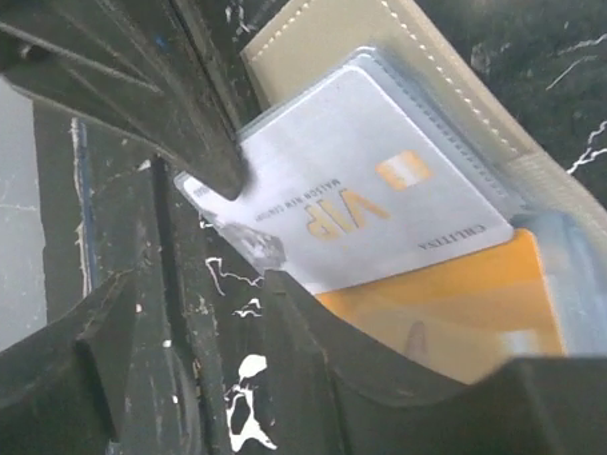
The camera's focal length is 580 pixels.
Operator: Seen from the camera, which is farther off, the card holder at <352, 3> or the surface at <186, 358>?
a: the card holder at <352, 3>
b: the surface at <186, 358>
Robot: b
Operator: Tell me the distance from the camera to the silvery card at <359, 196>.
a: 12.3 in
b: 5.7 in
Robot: b
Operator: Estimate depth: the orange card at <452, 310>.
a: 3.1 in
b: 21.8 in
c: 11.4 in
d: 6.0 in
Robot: d
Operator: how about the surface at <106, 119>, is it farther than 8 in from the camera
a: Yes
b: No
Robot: b
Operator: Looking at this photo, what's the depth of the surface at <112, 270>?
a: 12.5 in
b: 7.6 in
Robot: a
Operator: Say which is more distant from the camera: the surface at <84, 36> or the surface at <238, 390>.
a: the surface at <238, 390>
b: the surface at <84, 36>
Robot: a
